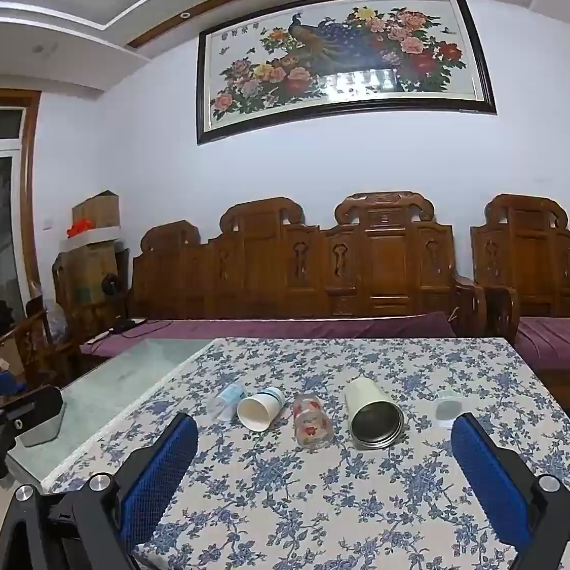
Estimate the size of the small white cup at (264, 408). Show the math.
True size ≈ 9.6 cm
Edges: (240, 421), (284, 399)
Apparent size = √((284 - 240)² + (421 - 399)²) = 49 px
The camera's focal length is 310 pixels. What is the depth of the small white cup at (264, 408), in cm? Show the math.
Depth = focal length · true size / apparent size = 310 · 9.6 / 49 = 60.7 cm
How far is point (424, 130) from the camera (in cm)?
137.0
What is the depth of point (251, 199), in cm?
170.7
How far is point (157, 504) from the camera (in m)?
0.07
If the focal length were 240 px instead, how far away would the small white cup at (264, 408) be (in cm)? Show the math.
Depth = focal length · true size / apparent size = 240 · 9.6 / 49 = 47.0 cm
